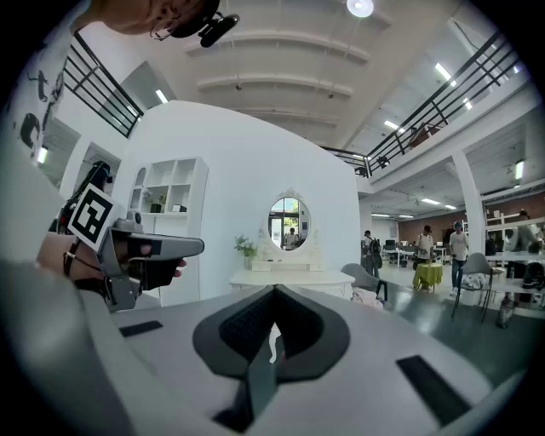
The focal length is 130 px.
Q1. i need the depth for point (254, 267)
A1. roughly 3.7 ft

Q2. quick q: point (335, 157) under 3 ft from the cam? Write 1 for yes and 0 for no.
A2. 0

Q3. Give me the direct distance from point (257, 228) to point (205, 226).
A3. roughly 1.8 ft

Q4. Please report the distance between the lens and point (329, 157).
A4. roughly 4.8 ft

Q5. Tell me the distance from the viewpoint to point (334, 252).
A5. roughly 4.3 ft

